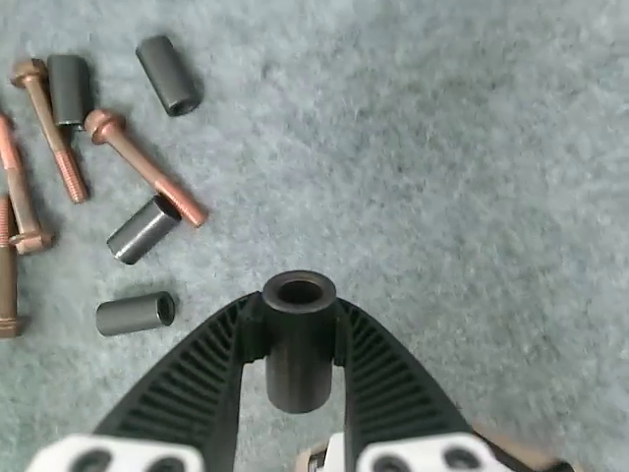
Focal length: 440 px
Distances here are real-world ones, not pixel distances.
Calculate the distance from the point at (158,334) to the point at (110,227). 62 mm
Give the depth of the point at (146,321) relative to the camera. 219 mm
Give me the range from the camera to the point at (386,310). 220 mm
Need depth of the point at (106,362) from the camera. 240 mm
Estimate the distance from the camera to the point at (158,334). 236 mm
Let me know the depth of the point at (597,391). 209 mm
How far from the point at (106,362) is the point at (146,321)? 45 mm
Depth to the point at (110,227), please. 237 mm
